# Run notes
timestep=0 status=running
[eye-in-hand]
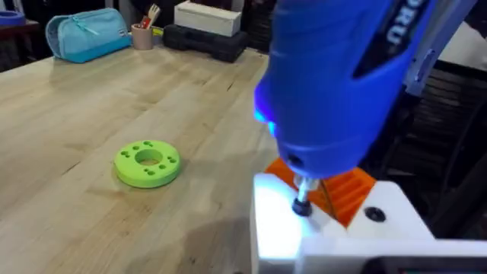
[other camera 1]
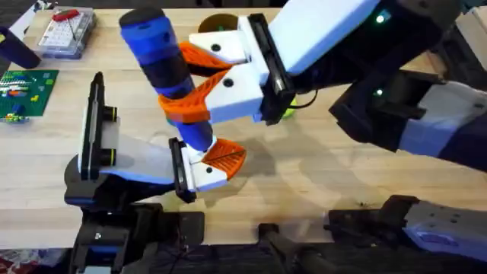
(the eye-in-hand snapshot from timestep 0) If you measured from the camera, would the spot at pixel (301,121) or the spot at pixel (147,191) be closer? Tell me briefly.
The spot at pixel (301,121), I think.

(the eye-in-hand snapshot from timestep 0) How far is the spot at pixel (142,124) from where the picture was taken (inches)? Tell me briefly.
Approximately 19.1in.

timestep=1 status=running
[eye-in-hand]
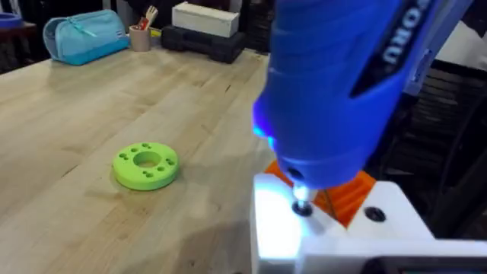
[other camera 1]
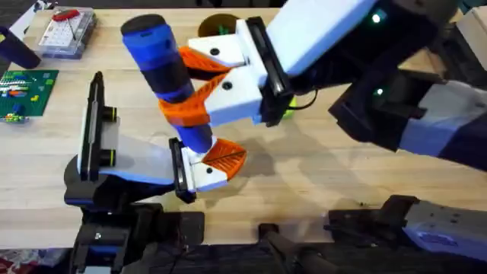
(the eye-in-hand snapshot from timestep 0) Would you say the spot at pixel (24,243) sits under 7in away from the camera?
no

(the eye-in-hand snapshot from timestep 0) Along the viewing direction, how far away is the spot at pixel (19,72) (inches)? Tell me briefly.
About 22.2in from the camera.

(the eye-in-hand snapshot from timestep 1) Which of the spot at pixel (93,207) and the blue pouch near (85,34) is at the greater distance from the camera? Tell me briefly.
The blue pouch near (85,34).

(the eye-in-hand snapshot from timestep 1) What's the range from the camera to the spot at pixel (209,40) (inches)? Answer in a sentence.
The spot at pixel (209,40) sits about 31.7in away.

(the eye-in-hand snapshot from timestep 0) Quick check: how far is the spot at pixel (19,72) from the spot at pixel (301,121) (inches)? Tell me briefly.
26.1in

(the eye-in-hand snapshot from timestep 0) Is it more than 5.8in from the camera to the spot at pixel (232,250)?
yes

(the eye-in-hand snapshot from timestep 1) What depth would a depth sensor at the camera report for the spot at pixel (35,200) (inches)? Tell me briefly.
Around 12.8in.

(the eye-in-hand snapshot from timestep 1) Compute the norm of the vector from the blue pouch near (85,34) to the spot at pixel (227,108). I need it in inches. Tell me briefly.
Around 14.4in.

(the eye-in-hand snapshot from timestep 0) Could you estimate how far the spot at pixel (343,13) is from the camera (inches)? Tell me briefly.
About 3.8in from the camera.

